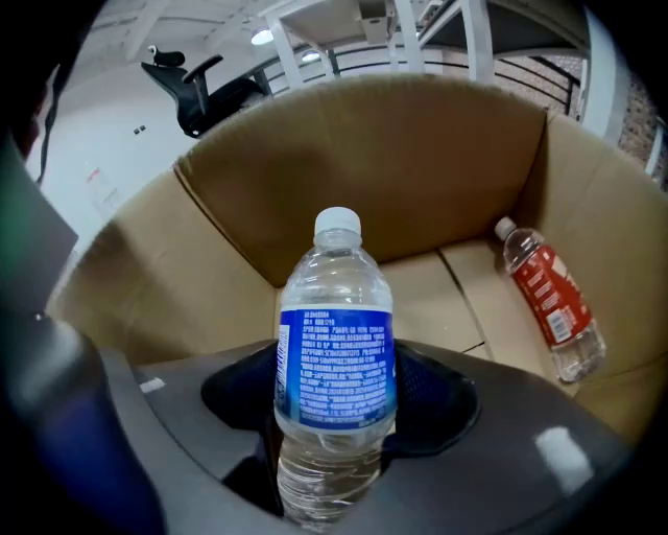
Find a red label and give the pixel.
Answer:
[548, 296]

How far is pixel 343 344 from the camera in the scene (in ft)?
0.21

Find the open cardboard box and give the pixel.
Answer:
[397, 158]

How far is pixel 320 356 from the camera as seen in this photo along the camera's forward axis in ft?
0.21

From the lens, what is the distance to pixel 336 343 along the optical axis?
6.4 centimetres

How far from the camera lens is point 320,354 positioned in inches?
2.51

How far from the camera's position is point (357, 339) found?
6.5 cm
